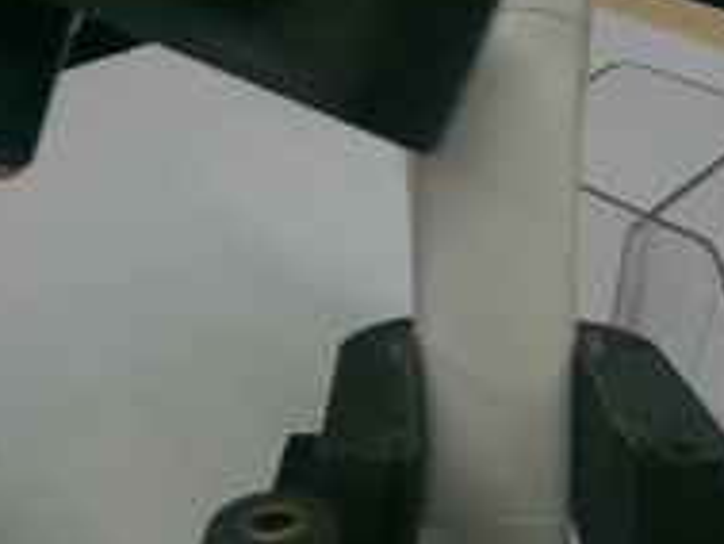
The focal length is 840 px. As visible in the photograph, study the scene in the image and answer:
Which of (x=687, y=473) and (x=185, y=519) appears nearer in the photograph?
(x=687, y=473)

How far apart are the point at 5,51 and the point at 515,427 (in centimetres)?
10.2

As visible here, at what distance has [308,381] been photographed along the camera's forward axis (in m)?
0.282

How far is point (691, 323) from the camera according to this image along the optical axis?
171mm

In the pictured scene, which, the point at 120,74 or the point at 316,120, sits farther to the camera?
the point at 120,74

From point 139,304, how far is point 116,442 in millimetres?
69

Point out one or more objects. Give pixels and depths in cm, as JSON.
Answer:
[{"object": "white tube", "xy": [492, 270], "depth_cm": 8.4}]

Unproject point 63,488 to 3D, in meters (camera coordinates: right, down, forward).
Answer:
(-0.090, 0.065, 0.252)

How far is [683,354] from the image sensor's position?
17.7 centimetres

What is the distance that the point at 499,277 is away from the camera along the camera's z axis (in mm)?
84

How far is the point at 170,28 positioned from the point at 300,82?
13mm

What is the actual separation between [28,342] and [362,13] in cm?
26.6

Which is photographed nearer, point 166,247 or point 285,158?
point 166,247

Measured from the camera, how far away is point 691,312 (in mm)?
170

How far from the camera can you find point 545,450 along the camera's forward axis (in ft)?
0.275

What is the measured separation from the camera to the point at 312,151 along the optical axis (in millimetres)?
402

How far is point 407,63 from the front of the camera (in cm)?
7.6

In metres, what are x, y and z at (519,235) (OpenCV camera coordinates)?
(0.016, -0.004, 0.084)
